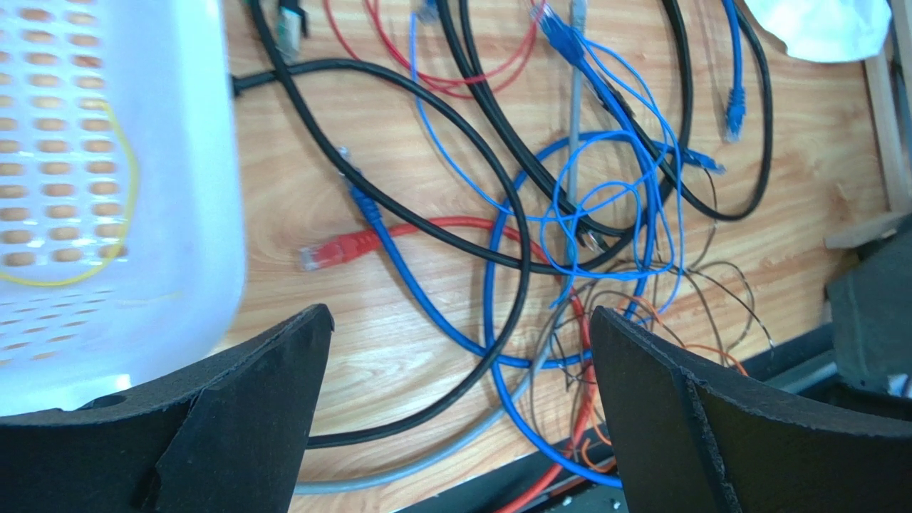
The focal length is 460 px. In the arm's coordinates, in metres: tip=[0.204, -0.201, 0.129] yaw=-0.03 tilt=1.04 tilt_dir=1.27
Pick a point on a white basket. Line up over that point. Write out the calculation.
White basket: pixel (90, 48)
Spot straight below the gripper: (368, 314)
Error right in the picture ≈ -0.134 m
Error up in the picture ≈ 0.117 m
Picture right, in the arm's axes = (cos(yaw), sin(yaw)) = (cos(-0.03), sin(-0.03)) = (1.000, -0.030)
Picture up, in the arm's axes = (-sin(yaw), cos(yaw)) = (0.030, 1.000)
Move = error right × picture right + error up × picture up = -0.134 × (1.000, -0.030) + 0.117 × (0.030, 1.000) = (-0.130, 0.121) m
Goal = tip + move = (0.204, -0.201) + (-0.130, 0.121) = (0.074, -0.080) m
Distance to move = √((-0.130)² + 0.121²) = 0.178 m
Already lined up (within 0.02 m)? 0.178 ≥ 0.02, so no
